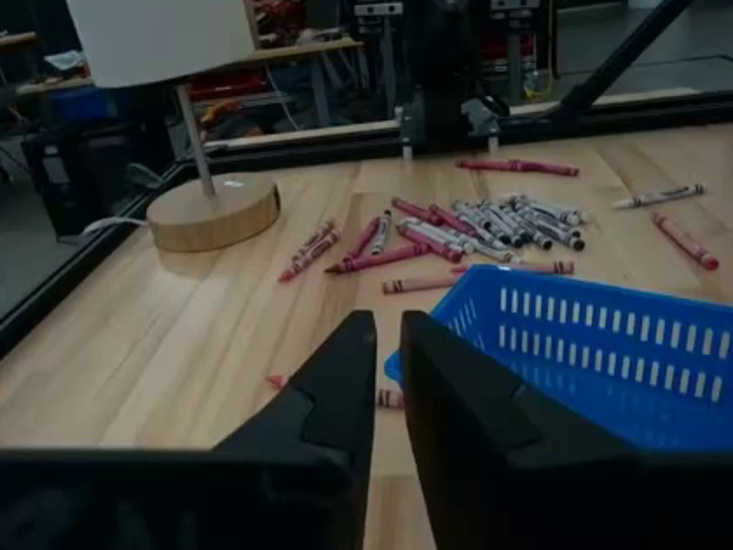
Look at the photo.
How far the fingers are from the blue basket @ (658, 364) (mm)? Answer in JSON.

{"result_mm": 251}

